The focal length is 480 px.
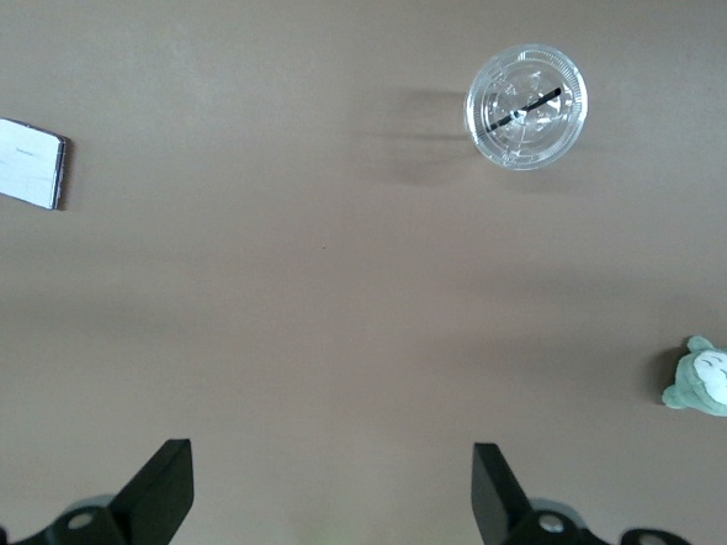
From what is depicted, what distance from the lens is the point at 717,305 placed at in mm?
564

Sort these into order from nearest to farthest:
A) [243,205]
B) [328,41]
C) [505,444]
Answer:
[328,41] → [243,205] → [505,444]

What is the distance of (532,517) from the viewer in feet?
0.348

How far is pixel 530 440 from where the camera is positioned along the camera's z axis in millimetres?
616

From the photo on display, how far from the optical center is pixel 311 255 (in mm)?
573

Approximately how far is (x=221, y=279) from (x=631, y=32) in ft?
1.755

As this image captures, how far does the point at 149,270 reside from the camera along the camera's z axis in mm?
587

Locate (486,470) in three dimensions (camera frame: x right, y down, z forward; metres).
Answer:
(0.033, 0.054, 0.128)

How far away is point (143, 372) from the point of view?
619 millimetres

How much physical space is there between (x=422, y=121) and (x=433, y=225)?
11.7 centimetres

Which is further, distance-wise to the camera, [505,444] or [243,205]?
[505,444]

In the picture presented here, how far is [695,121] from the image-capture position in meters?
0.518

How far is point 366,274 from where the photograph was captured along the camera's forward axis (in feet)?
1.888

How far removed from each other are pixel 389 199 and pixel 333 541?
1.594 ft

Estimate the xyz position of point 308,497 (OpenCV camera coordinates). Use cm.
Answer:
(-7.6, 31.1, 65.2)

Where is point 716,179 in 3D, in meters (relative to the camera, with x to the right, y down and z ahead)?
(0.399, -0.105, 0.531)

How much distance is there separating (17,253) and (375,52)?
495 mm

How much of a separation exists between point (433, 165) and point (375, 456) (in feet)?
1.258

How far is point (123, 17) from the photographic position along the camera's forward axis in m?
0.522

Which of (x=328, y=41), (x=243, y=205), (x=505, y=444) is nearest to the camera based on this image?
(x=328, y=41)

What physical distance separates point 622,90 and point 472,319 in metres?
0.304

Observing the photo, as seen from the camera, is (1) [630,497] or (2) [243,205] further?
(1) [630,497]

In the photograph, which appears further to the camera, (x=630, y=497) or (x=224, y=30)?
(x=630, y=497)
